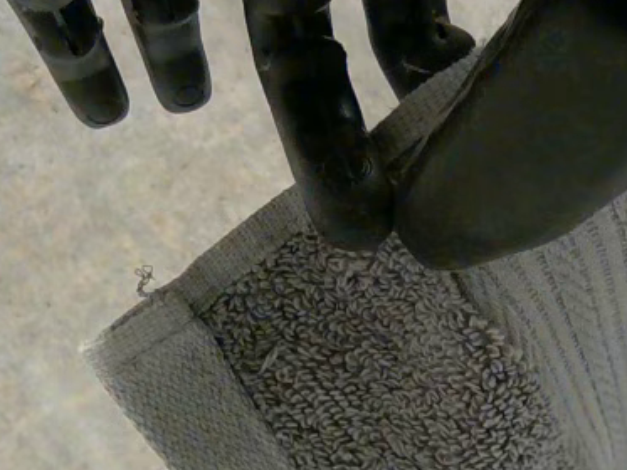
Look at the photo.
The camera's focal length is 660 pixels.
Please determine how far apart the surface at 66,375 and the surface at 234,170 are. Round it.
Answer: ~28 cm.
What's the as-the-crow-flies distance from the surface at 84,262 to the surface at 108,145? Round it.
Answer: ~12 cm.
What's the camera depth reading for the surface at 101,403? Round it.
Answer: ~72 cm.
